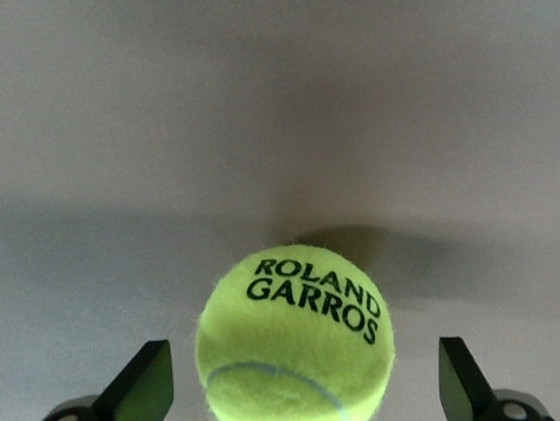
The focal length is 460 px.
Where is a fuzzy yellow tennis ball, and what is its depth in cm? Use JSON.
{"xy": [294, 346], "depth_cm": 12.7}
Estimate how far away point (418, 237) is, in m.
0.168
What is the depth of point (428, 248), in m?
0.170
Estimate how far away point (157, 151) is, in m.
0.163
